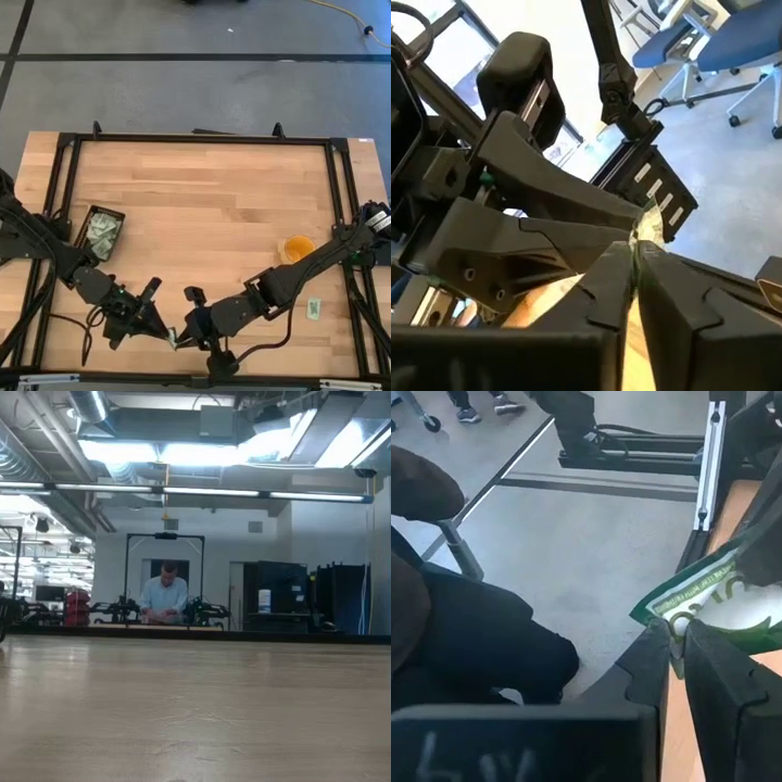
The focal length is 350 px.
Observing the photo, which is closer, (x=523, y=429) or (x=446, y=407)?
(x=523, y=429)

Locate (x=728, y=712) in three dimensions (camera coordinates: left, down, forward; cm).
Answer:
(-2.8, 2.5, 6.5)

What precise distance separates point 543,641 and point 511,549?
1.28m

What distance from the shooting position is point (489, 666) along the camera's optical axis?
30.70 inches

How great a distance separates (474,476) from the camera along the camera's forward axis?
2.71 metres

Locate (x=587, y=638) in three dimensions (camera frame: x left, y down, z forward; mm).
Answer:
(-7, 216, 1502)

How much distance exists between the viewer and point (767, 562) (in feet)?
0.31

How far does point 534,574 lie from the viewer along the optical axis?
6.055 feet

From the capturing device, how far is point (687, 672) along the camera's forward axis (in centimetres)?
9.9

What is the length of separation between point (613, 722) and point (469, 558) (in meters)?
1.12

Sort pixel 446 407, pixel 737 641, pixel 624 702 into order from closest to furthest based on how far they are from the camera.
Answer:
pixel 624 702 → pixel 737 641 → pixel 446 407

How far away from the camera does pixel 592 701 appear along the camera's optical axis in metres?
0.06

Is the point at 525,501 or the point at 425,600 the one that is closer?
the point at 425,600

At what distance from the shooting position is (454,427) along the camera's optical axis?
3444 mm

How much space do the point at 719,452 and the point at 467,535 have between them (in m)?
2.03

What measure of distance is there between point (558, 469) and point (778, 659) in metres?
2.33

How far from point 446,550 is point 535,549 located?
23.72 inches

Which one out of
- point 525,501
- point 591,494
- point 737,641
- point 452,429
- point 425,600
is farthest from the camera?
point 452,429

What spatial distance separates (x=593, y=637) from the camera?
1.50 meters

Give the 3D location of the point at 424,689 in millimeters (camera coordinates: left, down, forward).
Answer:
(303, 197, 719)

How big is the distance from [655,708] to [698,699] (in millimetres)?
34

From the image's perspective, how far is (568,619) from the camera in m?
1.60

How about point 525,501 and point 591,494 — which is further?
point 525,501
